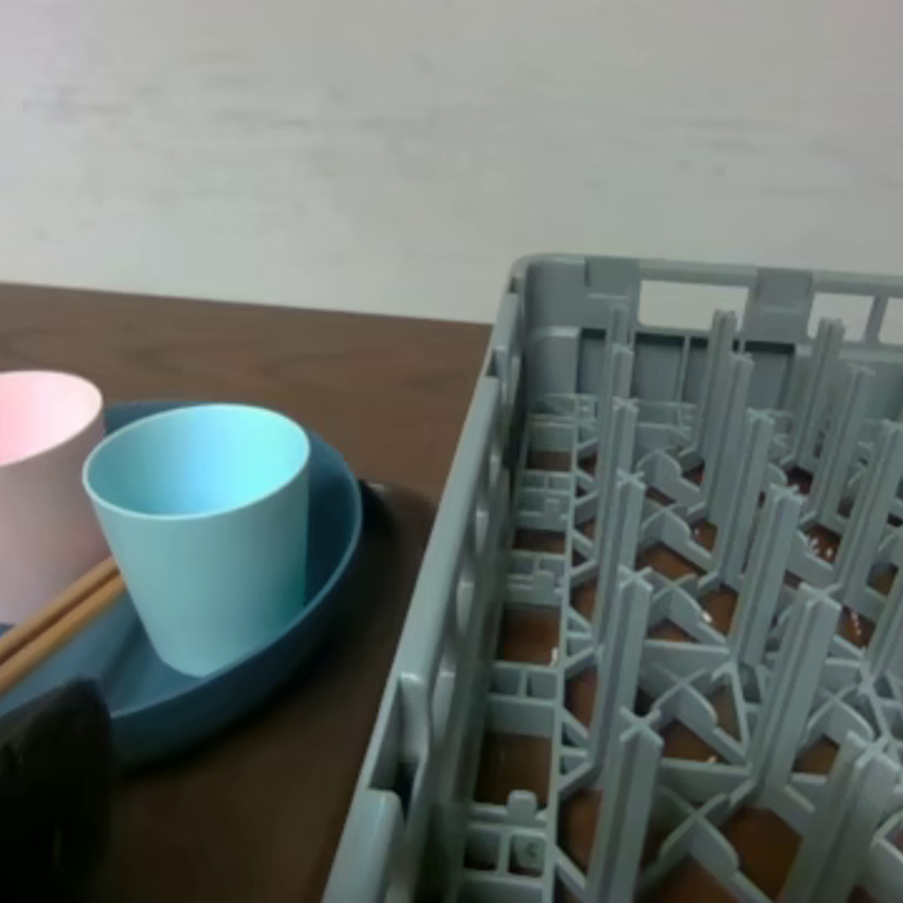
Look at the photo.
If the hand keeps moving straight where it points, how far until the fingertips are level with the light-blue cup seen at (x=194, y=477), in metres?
0.208 metres
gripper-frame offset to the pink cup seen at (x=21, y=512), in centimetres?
left 17.2 centimetres, then down 7.0 centimetres, then forward 18.1 centimetres
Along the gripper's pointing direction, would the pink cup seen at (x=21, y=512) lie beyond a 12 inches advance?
no
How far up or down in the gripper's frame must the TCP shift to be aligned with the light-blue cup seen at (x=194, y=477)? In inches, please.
down 2.7 inches
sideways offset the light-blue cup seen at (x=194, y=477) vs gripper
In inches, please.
left 4.7 inches
